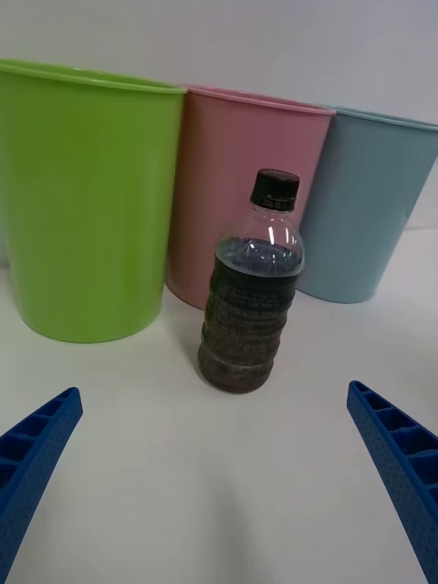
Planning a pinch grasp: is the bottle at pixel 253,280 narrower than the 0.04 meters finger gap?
no
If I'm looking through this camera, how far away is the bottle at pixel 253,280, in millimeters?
around 254 millimeters
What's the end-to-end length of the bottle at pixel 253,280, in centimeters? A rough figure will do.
around 18 centimeters
